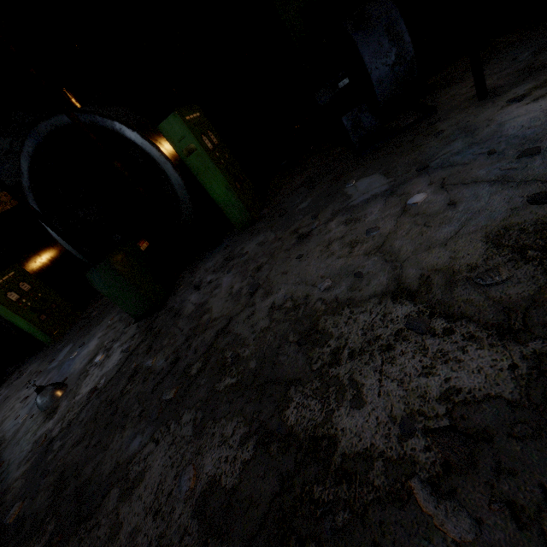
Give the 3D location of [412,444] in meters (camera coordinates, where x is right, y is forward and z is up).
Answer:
(0.75, 1.47, -0.92)

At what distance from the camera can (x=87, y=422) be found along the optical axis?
12.1ft

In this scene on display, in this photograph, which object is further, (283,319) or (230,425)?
(283,319)

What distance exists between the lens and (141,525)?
6.74 feet

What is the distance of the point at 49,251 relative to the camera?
10.2 meters

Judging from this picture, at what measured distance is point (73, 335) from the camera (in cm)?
794

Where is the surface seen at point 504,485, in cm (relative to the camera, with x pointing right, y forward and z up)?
(99, 118, -91)

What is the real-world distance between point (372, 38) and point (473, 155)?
2485 mm

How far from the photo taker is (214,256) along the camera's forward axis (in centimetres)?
580

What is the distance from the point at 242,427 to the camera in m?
2.18

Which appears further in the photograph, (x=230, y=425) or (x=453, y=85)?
(x=453, y=85)

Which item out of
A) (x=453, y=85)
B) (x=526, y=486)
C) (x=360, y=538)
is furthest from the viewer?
(x=453, y=85)

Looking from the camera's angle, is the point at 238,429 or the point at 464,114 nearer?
the point at 238,429

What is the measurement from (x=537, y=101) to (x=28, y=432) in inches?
340

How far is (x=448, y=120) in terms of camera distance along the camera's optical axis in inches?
163

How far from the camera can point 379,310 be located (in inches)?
88.6

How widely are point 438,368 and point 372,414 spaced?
492mm

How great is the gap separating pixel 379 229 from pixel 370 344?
149cm

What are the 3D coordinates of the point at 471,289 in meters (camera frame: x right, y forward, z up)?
(1.39, 1.92, -0.11)

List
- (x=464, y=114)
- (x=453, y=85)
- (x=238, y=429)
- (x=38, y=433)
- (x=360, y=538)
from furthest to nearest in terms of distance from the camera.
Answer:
(x=453, y=85)
(x=38, y=433)
(x=464, y=114)
(x=238, y=429)
(x=360, y=538)

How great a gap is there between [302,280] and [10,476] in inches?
193

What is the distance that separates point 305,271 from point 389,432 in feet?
6.60

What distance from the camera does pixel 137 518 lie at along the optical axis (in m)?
2.12
